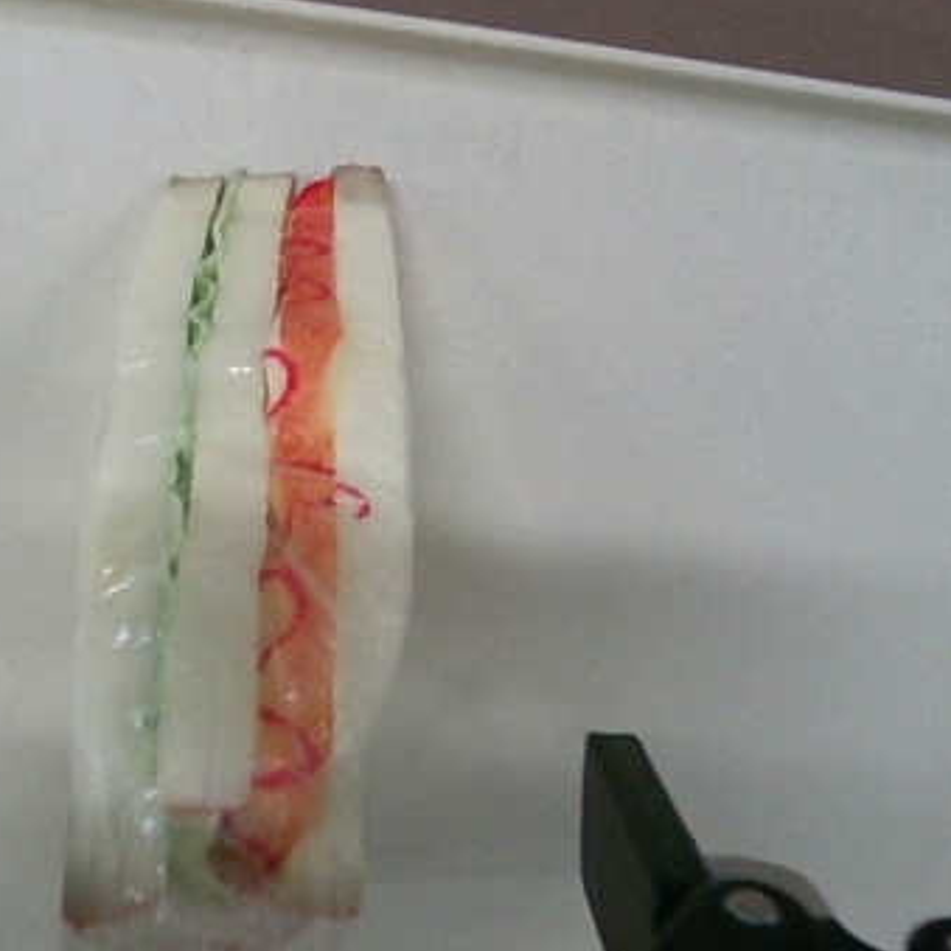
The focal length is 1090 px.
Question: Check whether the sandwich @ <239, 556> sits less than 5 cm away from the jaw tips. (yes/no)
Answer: yes

